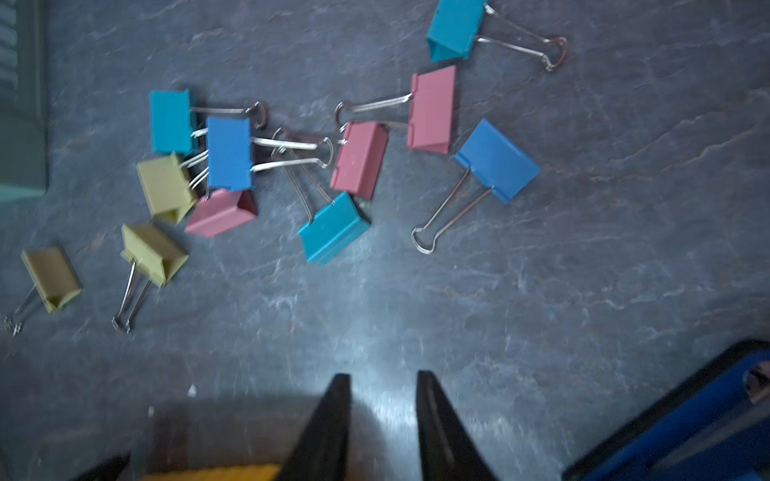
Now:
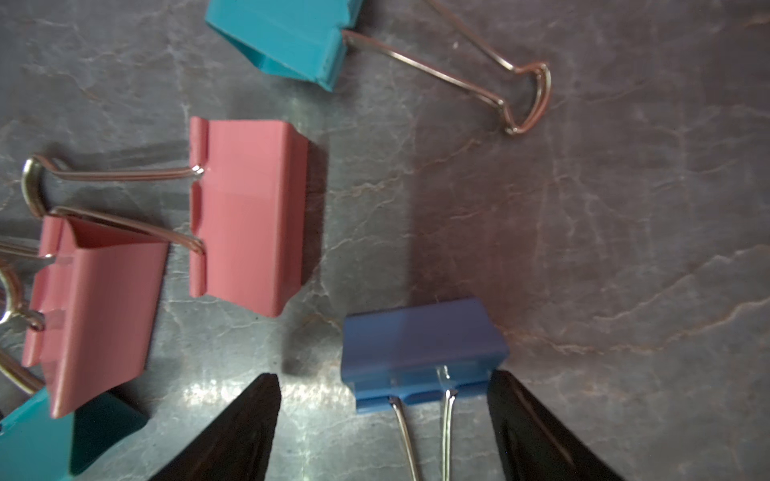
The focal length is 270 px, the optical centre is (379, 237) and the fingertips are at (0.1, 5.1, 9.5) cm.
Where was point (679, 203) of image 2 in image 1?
[652, 94]
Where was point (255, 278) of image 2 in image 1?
[438, 132]
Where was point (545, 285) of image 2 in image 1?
[578, 144]
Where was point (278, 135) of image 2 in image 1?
[450, 74]
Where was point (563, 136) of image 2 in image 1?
[578, 70]
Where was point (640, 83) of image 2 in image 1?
[617, 41]
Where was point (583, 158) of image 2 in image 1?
[591, 79]
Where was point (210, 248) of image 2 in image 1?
[416, 125]
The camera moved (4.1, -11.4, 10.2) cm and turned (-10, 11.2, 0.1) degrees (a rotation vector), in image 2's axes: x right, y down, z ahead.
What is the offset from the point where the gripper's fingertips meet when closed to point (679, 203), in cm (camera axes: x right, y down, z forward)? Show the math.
In image 1: (652, 94)
Lens distortion: small, but non-square pixels can throw off triangulation
Depth by eye ≈ 9.8 cm
Right of the camera = (x - centre x) · depth / focal length = (679 - 379) · 9.8 / 270 = 10.9 cm
Down from the camera = (y - centre y) · depth / focal length = (203 - 237) · 9.8 / 270 = -1.2 cm
From the fingertips = (right, down, depth) - fingertips = (10.9, -1.2, 9.8) - (0.1, 5.1, 9.5) = (10.8, -6.3, 0.3) cm
Would the fingertips close on that exact spot? no
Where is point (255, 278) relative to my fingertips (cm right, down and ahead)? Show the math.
In image 1: (438, 132)
Lens distortion: small, but non-square pixels can throw off triangulation
Depth by eye ≈ 8.2 cm
Right of the camera = (x - centre x) · depth / focal length = (255 - 379) · 8.2 / 270 = -3.8 cm
Down from the camera = (y - centre y) · depth / focal length = (278 - 237) · 8.2 / 270 = 1.2 cm
From the fingertips = (right, down, depth) - fingertips = (-3.8, 1.2, 8.2) - (0.1, 5.1, 9.5) = (-3.9, -3.9, -1.3) cm
Would the fingertips close on that exact spot? no
